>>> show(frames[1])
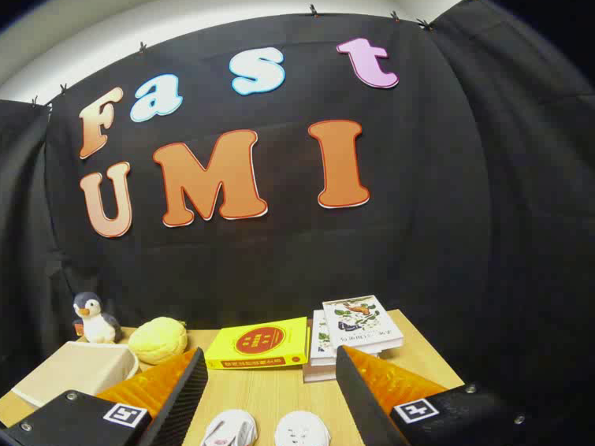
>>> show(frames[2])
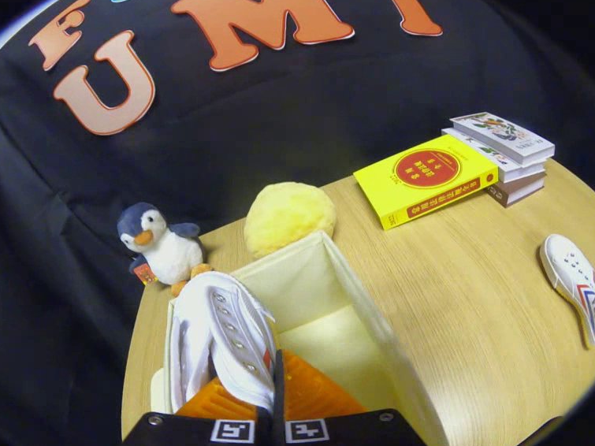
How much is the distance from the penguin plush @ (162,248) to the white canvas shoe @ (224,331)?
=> about 41.6 cm
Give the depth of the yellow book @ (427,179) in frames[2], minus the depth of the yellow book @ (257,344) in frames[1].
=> -10.6 cm
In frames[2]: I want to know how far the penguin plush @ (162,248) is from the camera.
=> about 46.2 cm
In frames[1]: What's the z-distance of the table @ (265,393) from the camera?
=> about 42.2 cm
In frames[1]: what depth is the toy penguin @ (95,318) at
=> about 57.0 cm
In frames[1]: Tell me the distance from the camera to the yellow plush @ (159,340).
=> about 51.2 cm
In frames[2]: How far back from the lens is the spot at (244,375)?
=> about 9.4 cm
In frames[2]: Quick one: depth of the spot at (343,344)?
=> about 30.4 cm
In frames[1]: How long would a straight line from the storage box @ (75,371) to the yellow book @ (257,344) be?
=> about 42.5 cm
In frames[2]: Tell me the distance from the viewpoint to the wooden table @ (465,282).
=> about 30.9 cm
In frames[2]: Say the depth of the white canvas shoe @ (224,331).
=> about 11.8 cm
